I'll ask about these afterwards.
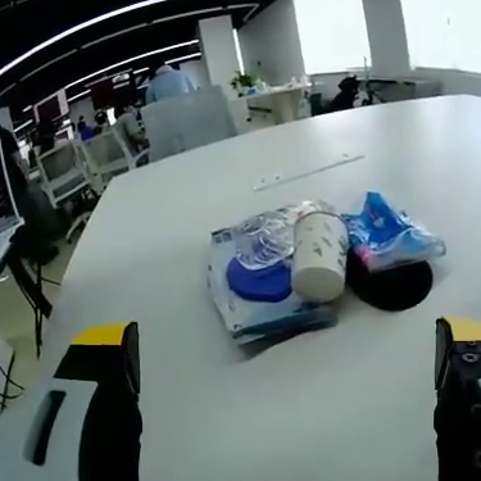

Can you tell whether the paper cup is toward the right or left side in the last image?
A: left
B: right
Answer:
B
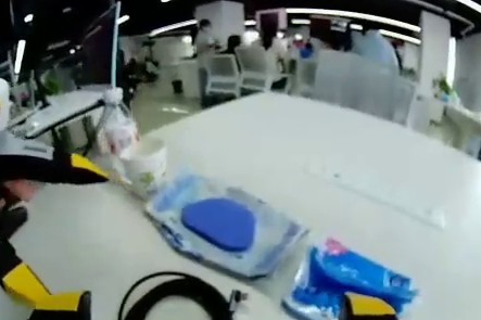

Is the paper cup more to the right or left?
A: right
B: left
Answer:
B
